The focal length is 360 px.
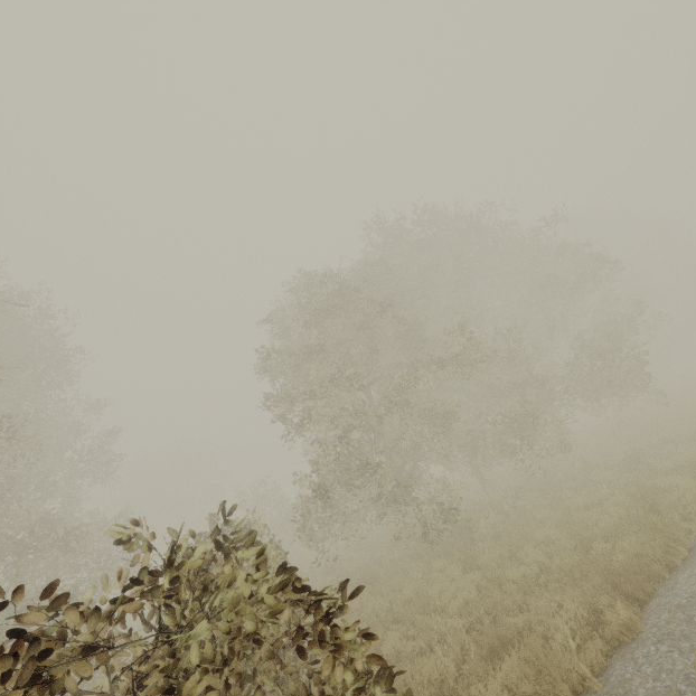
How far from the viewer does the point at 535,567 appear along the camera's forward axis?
7.11 m

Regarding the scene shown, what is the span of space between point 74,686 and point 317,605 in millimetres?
1657

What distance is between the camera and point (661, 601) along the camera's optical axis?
15.8 ft

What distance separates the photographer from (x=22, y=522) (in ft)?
45.5

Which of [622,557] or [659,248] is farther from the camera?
[659,248]

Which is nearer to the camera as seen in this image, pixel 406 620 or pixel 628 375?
pixel 406 620

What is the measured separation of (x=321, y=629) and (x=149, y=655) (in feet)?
5.02

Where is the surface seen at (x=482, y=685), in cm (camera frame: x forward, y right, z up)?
(453, 168, -420)

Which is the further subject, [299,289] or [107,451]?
[107,451]

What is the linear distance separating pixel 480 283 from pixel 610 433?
10213mm

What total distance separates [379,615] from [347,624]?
15.5 ft

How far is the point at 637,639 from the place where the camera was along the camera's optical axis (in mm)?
4335

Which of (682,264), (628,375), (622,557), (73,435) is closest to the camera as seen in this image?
(622,557)

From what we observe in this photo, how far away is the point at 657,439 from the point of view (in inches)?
496

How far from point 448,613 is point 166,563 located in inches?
256

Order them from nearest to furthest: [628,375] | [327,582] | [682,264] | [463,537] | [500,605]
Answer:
[500,605], [463,537], [327,582], [628,375], [682,264]

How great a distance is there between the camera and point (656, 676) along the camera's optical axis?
12.1 ft

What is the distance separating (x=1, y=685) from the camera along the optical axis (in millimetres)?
2125

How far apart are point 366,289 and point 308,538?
9.49 meters

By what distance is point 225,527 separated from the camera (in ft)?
34.0
